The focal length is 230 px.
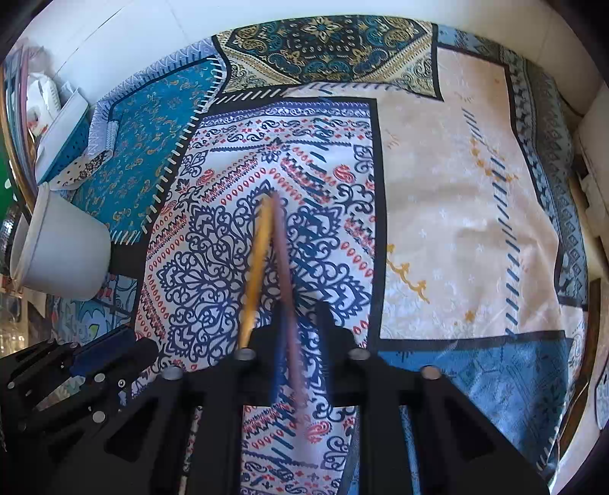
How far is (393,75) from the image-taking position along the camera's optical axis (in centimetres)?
18.1

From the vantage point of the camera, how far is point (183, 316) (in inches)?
5.50

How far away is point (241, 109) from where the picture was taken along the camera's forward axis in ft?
0.638

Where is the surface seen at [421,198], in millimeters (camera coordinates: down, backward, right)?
(-35, -136, 81)

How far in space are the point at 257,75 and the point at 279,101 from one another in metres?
0.073

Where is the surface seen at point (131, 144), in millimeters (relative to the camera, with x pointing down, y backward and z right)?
(-134, -218, -209)

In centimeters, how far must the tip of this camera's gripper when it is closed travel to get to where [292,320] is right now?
0.5

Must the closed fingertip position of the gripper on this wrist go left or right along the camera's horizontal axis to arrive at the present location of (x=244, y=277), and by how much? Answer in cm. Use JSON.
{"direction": "left", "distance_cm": 3.3}

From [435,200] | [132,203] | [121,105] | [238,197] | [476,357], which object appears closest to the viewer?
[476,357]

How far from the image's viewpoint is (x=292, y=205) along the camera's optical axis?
0.150 metres

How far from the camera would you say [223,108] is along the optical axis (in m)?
0.200

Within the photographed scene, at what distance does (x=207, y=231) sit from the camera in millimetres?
156

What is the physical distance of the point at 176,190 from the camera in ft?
0.571

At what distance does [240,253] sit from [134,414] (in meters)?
0.114

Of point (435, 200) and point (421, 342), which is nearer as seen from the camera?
point (421, 342)

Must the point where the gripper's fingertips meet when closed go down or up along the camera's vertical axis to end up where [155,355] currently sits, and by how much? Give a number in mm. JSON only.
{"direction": "down", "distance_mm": 29}

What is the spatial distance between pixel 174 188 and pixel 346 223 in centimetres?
14.3

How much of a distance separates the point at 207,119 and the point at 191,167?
0.064 metres

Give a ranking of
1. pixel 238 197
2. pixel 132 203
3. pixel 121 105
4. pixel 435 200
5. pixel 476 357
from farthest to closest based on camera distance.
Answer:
pixel 121 105
pixel 132 203
pixel 238 197
pixel 435 200
pixel 476 357

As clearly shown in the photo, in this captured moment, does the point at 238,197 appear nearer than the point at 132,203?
Yes

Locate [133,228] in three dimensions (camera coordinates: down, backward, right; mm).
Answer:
(-21, -171, -146)

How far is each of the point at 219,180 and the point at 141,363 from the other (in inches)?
5.40

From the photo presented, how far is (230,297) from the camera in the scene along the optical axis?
13.9 cm

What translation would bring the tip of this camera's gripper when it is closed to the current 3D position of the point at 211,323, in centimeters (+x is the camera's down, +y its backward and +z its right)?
(0.8, -0.7, -5.5)

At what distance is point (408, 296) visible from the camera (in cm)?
12.0

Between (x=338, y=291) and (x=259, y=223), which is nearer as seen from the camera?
(x=338, y=291)

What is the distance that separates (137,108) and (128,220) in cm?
22.9
